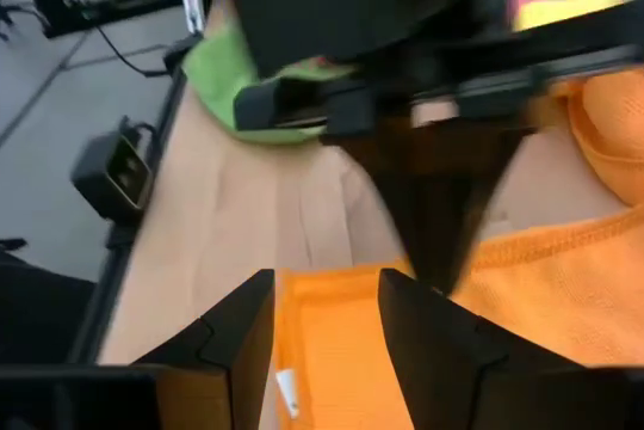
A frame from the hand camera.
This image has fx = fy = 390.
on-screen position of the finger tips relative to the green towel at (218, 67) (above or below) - Below
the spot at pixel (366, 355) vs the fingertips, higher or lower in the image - Lower
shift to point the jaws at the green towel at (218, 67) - Left 8.7 cm, then up 5.9 cm
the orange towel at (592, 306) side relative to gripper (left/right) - Right
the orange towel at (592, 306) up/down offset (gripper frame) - Down 4.9 cm
